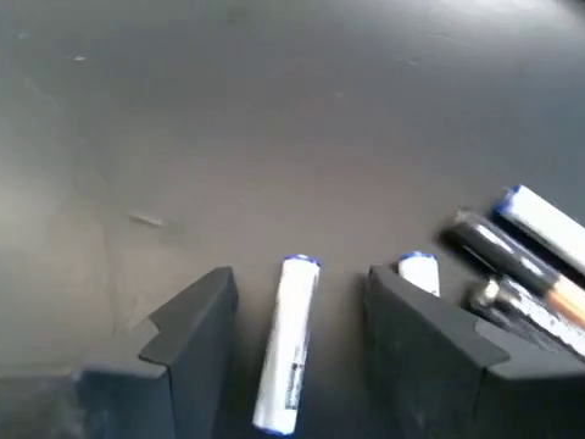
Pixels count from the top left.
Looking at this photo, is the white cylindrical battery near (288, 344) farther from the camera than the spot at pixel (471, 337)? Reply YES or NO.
YES
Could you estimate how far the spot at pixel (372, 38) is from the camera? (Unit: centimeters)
Roughly 15.1 centimeters.
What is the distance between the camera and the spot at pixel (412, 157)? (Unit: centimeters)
I'd estimate 13.7 centimeters.
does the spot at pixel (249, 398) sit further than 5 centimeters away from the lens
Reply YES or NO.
YES
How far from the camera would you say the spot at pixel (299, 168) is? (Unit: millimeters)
Around 132 millimeters.
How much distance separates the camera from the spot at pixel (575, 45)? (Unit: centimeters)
Estimated at 15.9 centimeters.
